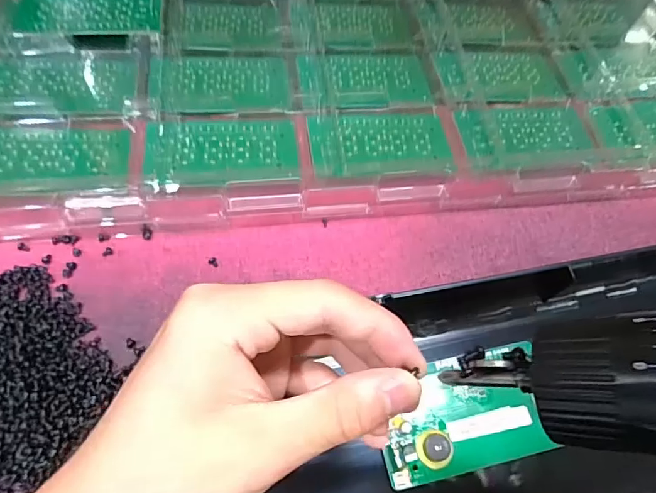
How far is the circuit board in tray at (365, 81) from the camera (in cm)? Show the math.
Edges: (300, 82), (427, 82)
Real size ≈ 10.4 cm
Apparent size = 427 - 300 = 127 px
Focal length ≈ 470 px
Depth = focal length · real size / apparent size = 470 · 10.4 / 127 = 38.5 cm
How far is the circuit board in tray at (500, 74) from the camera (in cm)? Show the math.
Edges: (440, 76), (555, 77)
Real size ≈ 9.8 cm
Apparent size = √((555 - 440)² + (77 - 76)²) = 115 px
Depth = focal length · real size / apparent size = 470 · 9.8 / 115 = 40.1 cm
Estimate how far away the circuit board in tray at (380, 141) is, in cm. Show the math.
Edges: (310, 149), (448, 143)
Real size ≈ 10.3 cm
Apparent size = √((448 - 310)² + (149 - 143)²) = 138 px
Depth = focal length · real size / apparent size = 470 · 10.3 / 138 = 35.1 cm
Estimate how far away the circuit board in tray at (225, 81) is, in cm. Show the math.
Edges: (161, 84), (289, 84)
Real size ≈ 10.0 cm
Apparent size = 289 - 161 = 128 px
Depth = focal length · real size / apparent size = 470 · 10.0 / 128 = 36.7 cm
